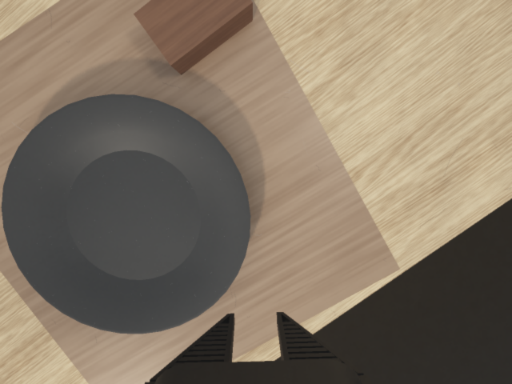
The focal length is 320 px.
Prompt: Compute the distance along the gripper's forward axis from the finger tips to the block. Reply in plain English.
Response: The block is 3.7 inches ahead.

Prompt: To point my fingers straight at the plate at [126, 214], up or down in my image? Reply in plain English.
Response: Camera frame says up.

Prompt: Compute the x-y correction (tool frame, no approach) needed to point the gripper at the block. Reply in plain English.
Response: Slide 1.8 inches to the left and 6.9 inches up.

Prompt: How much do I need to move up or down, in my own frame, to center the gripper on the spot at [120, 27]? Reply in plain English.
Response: I'd say 7.3 inches up.

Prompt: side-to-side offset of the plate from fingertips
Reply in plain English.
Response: Close to 4.6 inches to the left.

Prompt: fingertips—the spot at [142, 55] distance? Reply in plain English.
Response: approx 9.1 inches

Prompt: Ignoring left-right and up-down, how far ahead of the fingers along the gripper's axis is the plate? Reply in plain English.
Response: 4.9 inches ahead.

